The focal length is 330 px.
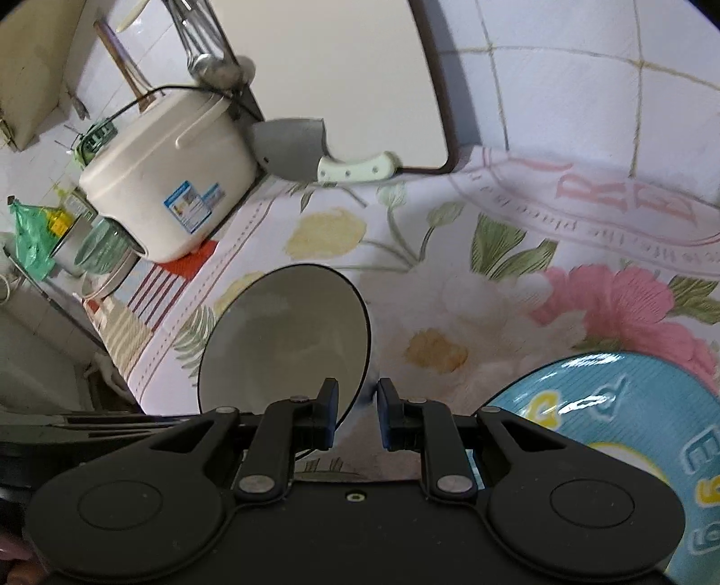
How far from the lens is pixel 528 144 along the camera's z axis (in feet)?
0.98

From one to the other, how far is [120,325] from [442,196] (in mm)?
509

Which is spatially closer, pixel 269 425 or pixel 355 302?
pixel 269 425

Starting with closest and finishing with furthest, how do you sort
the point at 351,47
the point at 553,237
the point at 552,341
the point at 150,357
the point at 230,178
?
1. the point at 552,341
2. the point at 553,237
3. the point at 351,47
4. the point at 150,357
5. the point at 230,178

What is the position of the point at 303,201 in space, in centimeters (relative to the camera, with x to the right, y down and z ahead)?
(-6.2, -13.8, 39.8)

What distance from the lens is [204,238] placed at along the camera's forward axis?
467mm

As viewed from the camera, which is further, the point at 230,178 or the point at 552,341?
the point at 230,178

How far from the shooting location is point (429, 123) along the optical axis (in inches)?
11.62

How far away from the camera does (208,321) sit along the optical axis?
0.36 meters

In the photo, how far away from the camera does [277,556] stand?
0.132ft

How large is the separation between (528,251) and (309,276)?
0.18m

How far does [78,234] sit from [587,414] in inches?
43.63

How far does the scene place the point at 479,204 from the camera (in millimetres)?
293

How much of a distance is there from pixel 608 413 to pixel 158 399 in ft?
1.32

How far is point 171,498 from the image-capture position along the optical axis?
0.05 m

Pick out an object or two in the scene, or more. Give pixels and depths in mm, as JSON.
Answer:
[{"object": "cleaver", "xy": [315, 153], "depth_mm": 399}, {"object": "light blue patterned plate", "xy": [608, 428], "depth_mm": 135}, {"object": "bowl", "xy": [284, 342], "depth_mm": 194}, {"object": "pale cutting board", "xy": [338, 72], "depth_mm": 297}, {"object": "white rice cooker", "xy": [171, 189], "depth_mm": 377}]

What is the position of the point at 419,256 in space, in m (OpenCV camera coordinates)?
(0.057, -0.049, 0.287)

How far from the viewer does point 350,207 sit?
1.190 ft
